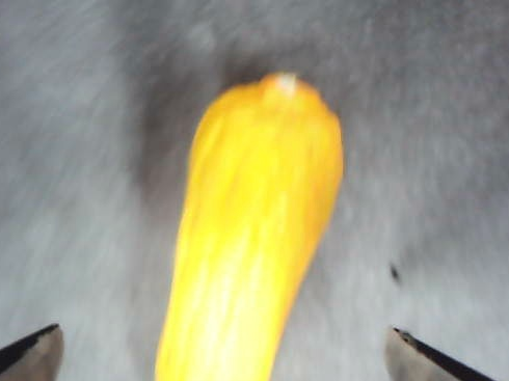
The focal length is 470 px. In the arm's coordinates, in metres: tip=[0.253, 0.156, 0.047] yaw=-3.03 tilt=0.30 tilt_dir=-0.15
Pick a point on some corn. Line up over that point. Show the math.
Corn: pixel (246, 270)
Going straight down, the gripper lands at: (233, 338)
Offset right in the image ≈ 0.004 m
Offset up in the image ≈ 0.022 m
Image right, in the arm's axes = (cos(yaw), sin(yaw)) = (cos(-3.03), sin(-3.03)) = (-0.994, -0.111)
Image up, in the arm's axes = (-sin(yaw), cos(yaw)) = (0.111, -0.994)
Move = offset right · image right + offset up · image up = 0.004 · (-0.994, -0.111) + 0.022 · (0.111, -0.994) = (-0.002, -0.022) m
Goal = tip + move = (0.253, 0.156) + (-0.002, -0.022) = (0.251, 0.134) m
Distance to move = √((-0.002)² + (-0.022)²) = 0.022 m
Lined up before the move (within 0.02 m)? 0.022 ≥ 0.02, so no
